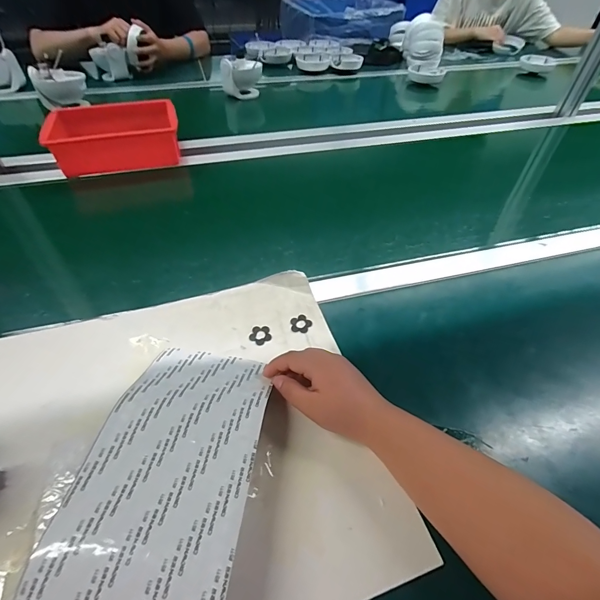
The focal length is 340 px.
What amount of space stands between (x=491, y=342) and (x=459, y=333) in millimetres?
39

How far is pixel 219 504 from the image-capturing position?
260mm

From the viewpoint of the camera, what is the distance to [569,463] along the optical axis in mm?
324

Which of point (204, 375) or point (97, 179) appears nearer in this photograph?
point (204, 375)

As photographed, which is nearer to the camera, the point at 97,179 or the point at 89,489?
the point at 89,489

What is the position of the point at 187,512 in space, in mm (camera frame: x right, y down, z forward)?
(-84, 158, 254)

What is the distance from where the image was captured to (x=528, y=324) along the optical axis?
0.450 m

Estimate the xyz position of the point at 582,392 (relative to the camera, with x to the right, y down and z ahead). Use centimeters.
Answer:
(31.8, 10.4, 38.5)

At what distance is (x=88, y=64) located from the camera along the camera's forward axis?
1.176m

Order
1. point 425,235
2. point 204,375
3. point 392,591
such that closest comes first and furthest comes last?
point 392,591
point 204,375
point 425,235

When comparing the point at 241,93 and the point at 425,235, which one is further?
the point at 241,93

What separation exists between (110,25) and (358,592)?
1350 mm

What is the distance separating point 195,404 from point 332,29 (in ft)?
5.121

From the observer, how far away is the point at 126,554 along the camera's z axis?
0.236 meters

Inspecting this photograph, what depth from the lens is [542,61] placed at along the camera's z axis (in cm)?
120.0

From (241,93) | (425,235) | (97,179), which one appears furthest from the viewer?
(241,93)

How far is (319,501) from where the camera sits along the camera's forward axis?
0.969 feet

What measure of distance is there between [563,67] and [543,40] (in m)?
0.472

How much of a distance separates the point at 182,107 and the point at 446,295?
128.3cm

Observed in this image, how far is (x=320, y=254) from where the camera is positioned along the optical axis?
0.529 m

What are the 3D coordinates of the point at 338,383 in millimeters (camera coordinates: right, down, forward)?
(37, 79, 324)

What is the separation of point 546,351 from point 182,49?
1336 millimetres

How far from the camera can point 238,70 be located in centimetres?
92.8
